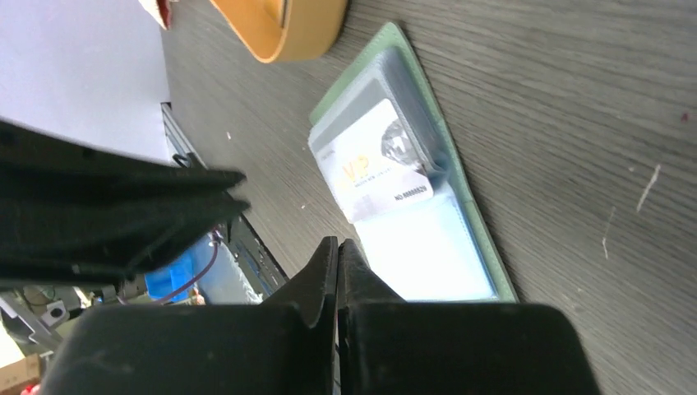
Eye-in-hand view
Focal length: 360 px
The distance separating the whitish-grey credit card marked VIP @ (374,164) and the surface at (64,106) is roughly 748mm.
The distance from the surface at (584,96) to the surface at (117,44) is 793mm.
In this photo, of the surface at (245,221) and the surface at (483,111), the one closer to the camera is the surface at (483,111).
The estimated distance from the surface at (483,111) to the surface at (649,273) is 87mm.
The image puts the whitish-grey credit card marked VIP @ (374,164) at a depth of 201mm.
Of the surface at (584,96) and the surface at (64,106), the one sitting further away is the surface at (64,106).
